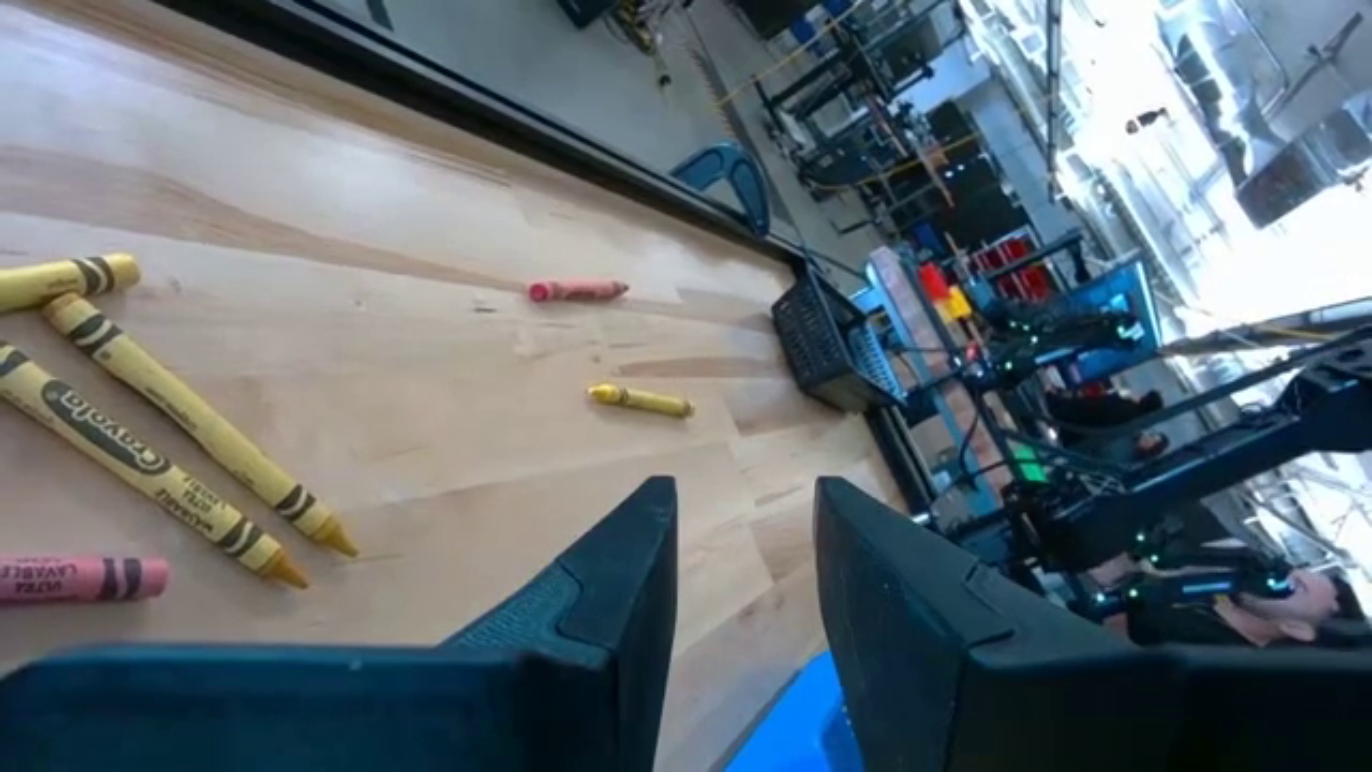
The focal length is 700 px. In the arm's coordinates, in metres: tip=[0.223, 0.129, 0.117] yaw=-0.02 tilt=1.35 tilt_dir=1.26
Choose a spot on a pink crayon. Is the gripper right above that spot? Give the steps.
Pink crayon: at (39, 580)
Where the gripper would land: (278, 745)
Error right in the picture ≈ -0.062 m
Error up in the picture ≈ 0.009 m
Picture right, in the arm's axes = (cos(yaw), sin(yaw)) = (cos(-0.02), sin(-0.02)) = (1.000, -0.020)
Picture up, in the arm's axes = (-sin(yaw), cos(yaw)) = (0.020, 1.000)
Move = error right * picture right + error up * picture up = -0.062 * (1.000, -0.020) + 0.009 * (0.020, 1.000) = (-0.062, 0.010) m
Target = tip + move = (0.223, 0.129) + (-0.062, 0.010) = (0.161, 0.139) m
Length of the move = sqrt((-0.062)^2 + 0.010^2) = 0.063 m
Lined up (within 0.02 m)? 0.063 >= 0.02, so no
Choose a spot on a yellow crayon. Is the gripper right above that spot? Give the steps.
Yellow crayon: at (78, 320)
Where the gripper would land: (278, 745)
Error right in the picture ≈ -0.091 m
Error up in the picture ≈ 0.065 m
Picture right, in the arm's axes = (cos(yaw), sin(yaw)) = (cos(-0.02), sin(-0.02)) = (1.000, -0.020)
Picture up, in the arm's axes = (-sin(yaw), cos(yaw)) = (0.020, 1.000)
Move = error right * picture right + error up * picture up = -0.091 * (1.000, -0.020) + 0.065 * (0.020, 1.000) = (-0.090, 0.067) m
Target = tip + move = (0.223, 0.129) + (-0.090, 0.067) = (0.133, 0.196) m
Length of the move = sqrt((-0.090)^2 + 0.067^2) = 0.112 m
Lined up (within 0.02 m)? 0.112 >= 0.02, so no
